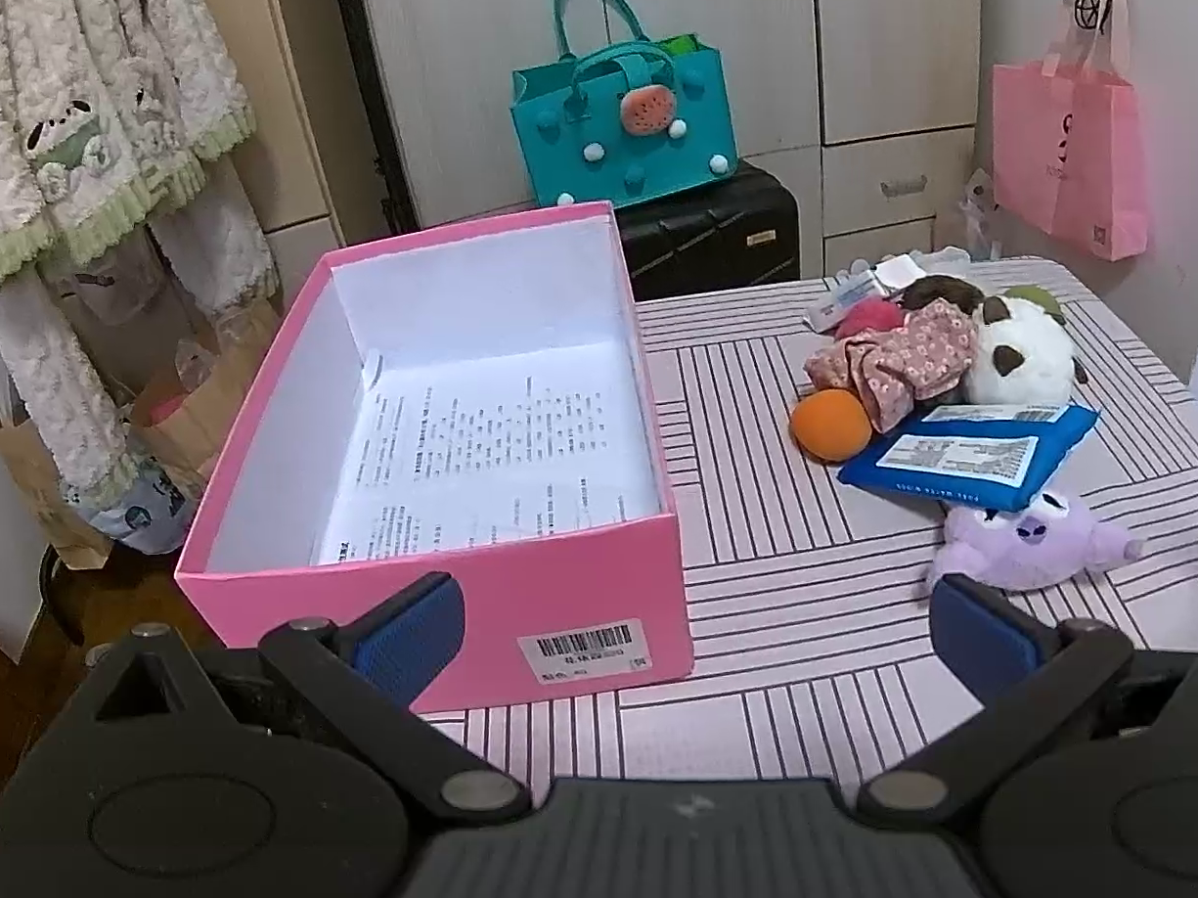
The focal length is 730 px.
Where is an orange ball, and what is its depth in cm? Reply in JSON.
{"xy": [830, 425], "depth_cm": 39.5}
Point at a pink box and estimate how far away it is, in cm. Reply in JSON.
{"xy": [449, 432], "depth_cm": 45.7}
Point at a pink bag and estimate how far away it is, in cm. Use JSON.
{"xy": [1070, 163], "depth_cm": 95.8}
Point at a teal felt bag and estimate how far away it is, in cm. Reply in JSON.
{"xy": [625, 110], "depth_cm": 89.9}
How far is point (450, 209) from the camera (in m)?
1.103
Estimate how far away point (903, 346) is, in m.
0.383
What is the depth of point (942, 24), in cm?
114.1
